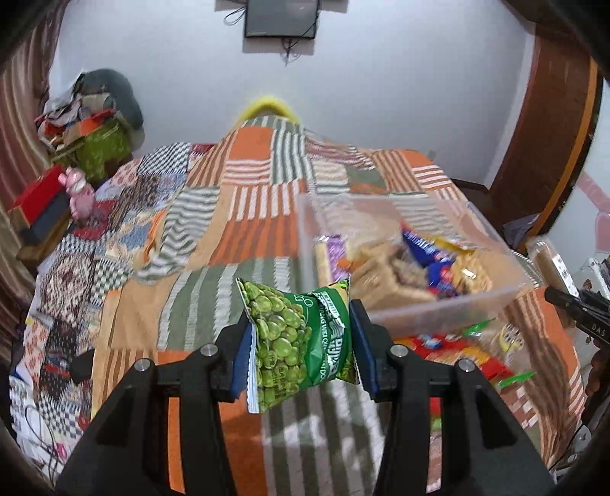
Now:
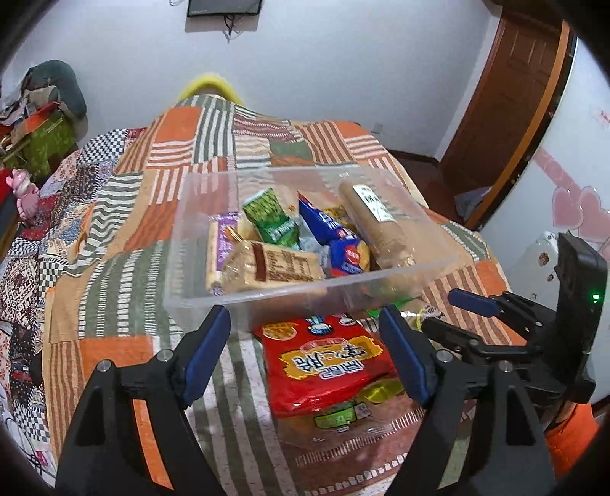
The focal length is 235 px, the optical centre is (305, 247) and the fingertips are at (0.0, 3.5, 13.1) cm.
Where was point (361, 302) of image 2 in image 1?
[458, 321]
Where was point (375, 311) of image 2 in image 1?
[468, 329]
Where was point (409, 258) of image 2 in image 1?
[491, 283]
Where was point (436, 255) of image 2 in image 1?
[510, 280]
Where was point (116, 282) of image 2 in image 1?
[210, 296]
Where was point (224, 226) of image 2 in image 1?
[333, 247]
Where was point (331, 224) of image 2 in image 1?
[427, 249]
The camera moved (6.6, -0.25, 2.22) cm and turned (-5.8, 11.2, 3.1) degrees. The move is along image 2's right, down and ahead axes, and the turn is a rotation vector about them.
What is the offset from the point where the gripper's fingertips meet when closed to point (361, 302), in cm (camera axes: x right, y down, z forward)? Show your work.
Same point in image 1: (458, 321)
Lens distortion: too large to triangulate
Estimated depth ≈ 20.7 cm
Right of the camera ≈ 5.1 cm
Down from the camera ≈ 5.1 cm
From the fingertips = (right, down, depth) - fingertips = (5.1, 5.1, 20.7) - (0.0, 3.5, 13.1) = (5.1, 1.6, 7.6) cm
Between the fingers? no
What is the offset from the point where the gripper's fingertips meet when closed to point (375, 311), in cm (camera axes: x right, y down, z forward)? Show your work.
Same point in image 1: (468, 329)
Lens distortion: too large to triangulate
Estimated depth ≈ 23.1 cm
Right of the camera ≈ 7.3 cm
Down from the camera ≈ 6.8 cm
From the fingertips = (right, down, depth) - fingertips = (7.3, 6.8, 23.1) - (0.0, 3.5, 13.1) = (7.3, 3.3, 10.0) cm
Between the fingers? no
